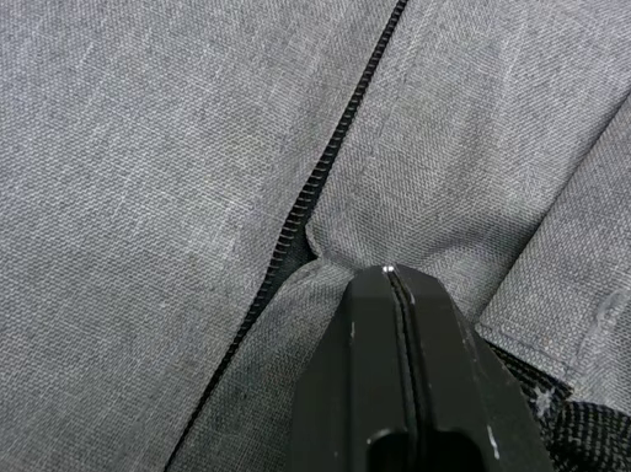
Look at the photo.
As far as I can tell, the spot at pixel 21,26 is 8.9cm from the camera.
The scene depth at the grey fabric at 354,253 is 9.9cm.
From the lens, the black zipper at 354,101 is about 10.3cm away.
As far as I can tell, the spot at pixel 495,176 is 10.0cm from the camera.
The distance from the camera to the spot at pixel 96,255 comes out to 8.4cm.
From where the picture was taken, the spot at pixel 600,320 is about 8.4cm away.
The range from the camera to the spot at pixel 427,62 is 10.3cm.
